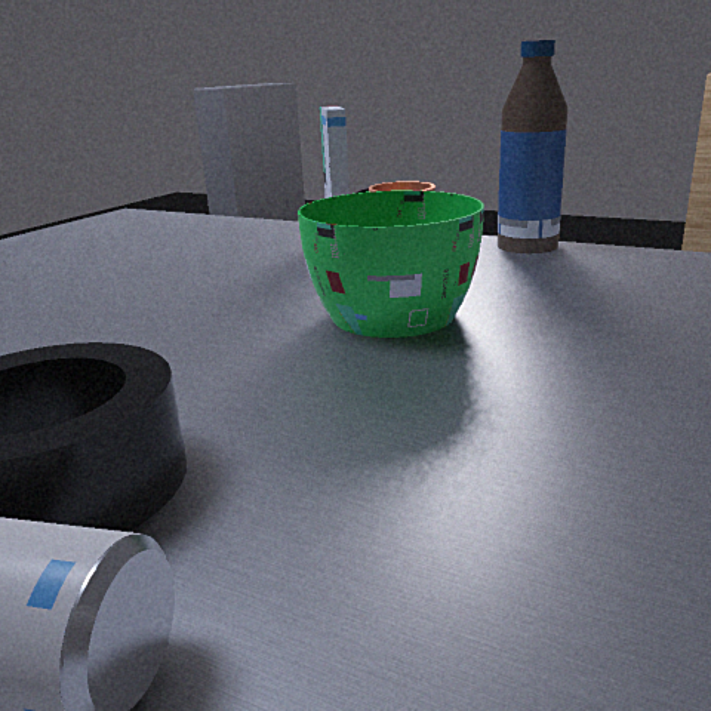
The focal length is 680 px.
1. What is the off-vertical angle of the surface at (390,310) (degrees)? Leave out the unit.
20
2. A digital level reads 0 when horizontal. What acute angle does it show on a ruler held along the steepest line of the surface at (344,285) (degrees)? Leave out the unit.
78
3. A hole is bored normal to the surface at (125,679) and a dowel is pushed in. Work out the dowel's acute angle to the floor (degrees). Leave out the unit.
0
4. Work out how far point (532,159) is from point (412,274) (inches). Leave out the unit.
10
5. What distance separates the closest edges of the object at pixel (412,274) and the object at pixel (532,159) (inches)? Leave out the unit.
6
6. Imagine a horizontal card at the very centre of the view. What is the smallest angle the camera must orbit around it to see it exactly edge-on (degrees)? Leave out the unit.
23
